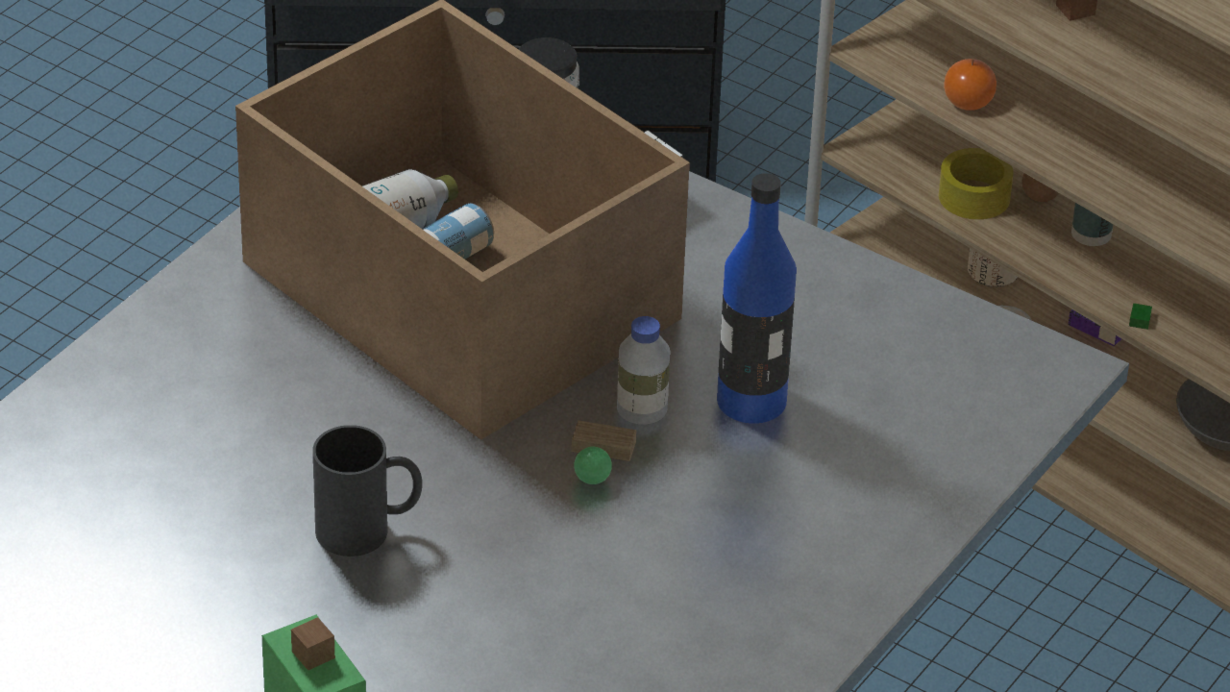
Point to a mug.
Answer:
(355,489)

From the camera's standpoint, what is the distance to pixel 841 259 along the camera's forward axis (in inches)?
171.70

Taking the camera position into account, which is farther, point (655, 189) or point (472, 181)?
point (472, 181)

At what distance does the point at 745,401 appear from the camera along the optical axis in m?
4.127

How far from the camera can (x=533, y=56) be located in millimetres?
4392

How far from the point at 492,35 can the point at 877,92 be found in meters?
1.926

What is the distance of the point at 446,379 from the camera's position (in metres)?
4.111

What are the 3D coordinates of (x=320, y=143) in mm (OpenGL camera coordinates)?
(-329, 226, -4304)

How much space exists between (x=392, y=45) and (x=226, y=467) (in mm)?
546

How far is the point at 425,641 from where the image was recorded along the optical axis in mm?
3883

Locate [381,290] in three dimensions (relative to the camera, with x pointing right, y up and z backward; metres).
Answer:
(-0.251, 0.059, -4.130)

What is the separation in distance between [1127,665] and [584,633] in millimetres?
1481

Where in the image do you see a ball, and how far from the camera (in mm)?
(593, 465), 4039 mm

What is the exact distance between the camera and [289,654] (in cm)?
374.4

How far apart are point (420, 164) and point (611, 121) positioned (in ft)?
1.144

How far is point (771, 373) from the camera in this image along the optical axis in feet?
13.464

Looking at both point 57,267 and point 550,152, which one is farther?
point 57,267

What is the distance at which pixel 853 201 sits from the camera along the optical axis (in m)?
5.927

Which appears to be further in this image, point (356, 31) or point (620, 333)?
point (356, 31)
